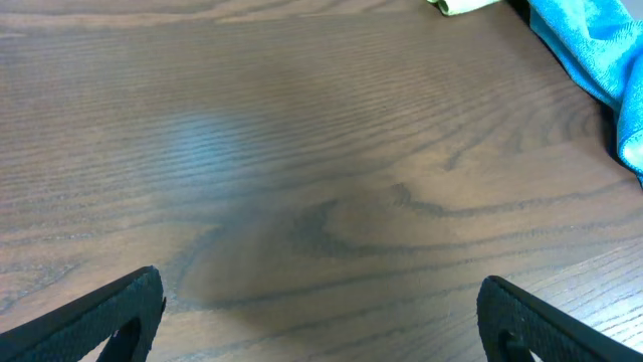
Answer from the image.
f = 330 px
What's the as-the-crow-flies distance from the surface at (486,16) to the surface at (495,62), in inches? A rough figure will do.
3
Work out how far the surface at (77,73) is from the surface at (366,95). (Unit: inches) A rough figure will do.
9
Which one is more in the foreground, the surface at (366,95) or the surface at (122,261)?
surface at (122,261)
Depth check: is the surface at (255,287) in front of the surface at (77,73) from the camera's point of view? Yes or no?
yes
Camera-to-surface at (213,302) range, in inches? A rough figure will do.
7
